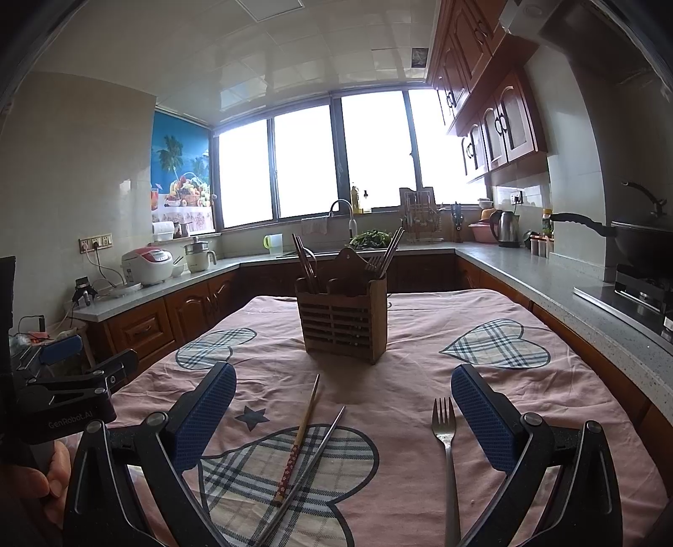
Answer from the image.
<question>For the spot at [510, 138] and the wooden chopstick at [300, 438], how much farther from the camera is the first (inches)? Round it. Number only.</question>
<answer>25</answer>
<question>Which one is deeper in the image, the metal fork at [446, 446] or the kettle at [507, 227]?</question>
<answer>kettle</answer>
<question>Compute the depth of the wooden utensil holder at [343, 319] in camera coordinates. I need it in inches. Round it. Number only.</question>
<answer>17</answer>
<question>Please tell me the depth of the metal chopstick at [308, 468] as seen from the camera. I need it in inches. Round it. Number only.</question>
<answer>8</answer>
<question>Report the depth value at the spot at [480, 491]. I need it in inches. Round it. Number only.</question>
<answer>6</answer>
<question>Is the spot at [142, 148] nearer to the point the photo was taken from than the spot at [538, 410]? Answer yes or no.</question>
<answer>no</answer>
